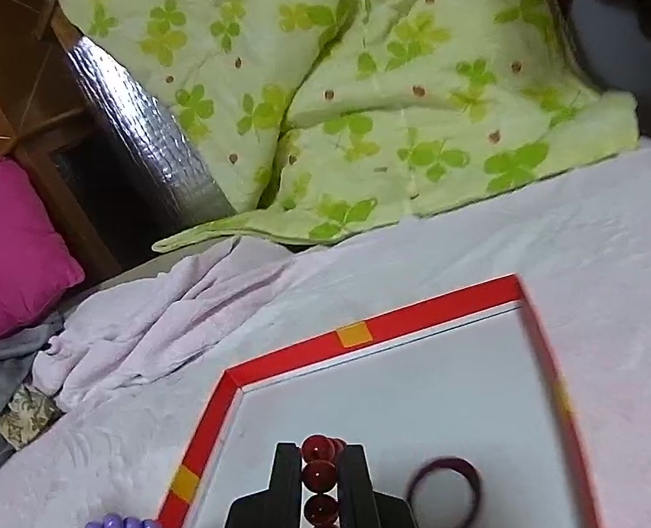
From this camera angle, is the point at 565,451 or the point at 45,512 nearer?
the point at 565,451

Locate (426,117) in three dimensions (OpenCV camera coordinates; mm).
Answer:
(158, -235, 710)

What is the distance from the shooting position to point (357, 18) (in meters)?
0.777

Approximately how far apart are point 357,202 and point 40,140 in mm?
723

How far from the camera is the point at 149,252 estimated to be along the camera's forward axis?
1091 mm

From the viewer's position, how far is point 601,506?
0.181m

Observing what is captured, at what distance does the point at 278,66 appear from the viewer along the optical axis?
0.784 metres

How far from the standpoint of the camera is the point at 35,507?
40.9 cm

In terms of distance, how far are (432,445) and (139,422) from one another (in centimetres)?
34.6

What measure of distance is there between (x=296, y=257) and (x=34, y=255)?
52.1 centimetres

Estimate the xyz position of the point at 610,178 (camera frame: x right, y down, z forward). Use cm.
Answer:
(32.0, -10.8, 45.9)

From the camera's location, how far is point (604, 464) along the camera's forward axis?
0.200 meters

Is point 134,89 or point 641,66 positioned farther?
point 134,89

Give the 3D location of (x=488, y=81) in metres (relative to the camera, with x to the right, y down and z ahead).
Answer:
(0.255, -0.296, 0.677)

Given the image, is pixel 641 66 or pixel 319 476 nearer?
pixel 319 476

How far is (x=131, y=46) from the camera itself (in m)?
0.863

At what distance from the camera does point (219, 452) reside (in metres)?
0.348

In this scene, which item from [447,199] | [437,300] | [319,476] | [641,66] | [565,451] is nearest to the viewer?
[319,476]

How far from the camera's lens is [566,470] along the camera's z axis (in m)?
0.202

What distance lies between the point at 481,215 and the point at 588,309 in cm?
23.6

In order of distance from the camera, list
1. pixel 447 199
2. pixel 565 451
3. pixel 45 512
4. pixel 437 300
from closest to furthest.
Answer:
pixel 565 451 → pixel 437 300 → pixel 45 512 → pixel 447 199

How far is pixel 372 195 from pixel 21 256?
646 mm

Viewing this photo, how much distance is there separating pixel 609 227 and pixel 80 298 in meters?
0.865
